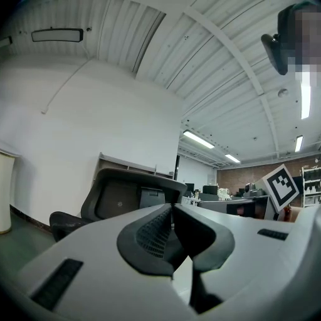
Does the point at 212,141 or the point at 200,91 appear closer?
the point at 200,91

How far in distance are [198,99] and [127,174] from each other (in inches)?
84.39

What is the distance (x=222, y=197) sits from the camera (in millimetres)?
2431

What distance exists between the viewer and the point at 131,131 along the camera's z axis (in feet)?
3.944

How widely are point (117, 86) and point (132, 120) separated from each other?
0.635m

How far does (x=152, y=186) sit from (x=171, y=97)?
74.21 inches

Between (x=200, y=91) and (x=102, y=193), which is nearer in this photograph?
(x=102, y=193)

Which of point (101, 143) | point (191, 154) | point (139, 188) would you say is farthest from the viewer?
point (191, 154)

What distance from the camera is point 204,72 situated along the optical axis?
3.637 ft

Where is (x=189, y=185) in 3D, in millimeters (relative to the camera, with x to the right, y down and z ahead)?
(1222, 1085, 3899)

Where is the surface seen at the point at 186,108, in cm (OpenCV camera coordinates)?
(59.5, -123.1, 200.7)

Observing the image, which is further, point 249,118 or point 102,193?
point 249,118

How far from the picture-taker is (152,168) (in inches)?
46.59

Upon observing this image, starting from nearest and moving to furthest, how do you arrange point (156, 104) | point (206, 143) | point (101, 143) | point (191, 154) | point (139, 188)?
point (139, 188)
point (101, 143)
point (156, 104)
point (206, 143)
point (191, 154)

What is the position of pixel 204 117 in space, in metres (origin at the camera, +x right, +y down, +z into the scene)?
(1.120, -1.116, 2.138)

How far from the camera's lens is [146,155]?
1.245m

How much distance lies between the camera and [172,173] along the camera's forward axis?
1262 mm

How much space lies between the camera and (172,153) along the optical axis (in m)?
1.426

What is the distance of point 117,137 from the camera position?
1.113 meters

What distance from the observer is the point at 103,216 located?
25.3 centimetres

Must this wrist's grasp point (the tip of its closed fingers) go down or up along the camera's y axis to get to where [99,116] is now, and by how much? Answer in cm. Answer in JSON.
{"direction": "up", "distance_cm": 59.7}

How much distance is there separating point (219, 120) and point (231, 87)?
973mm

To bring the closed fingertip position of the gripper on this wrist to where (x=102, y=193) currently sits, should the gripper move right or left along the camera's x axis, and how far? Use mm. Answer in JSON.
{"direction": "left", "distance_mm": 199}

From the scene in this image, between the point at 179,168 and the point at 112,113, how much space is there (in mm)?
3832

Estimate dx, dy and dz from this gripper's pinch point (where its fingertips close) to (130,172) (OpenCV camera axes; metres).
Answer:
(-0.094, -0.022, 0.115)

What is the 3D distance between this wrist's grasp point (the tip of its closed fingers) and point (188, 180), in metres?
4.736

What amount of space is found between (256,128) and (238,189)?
350.4cm
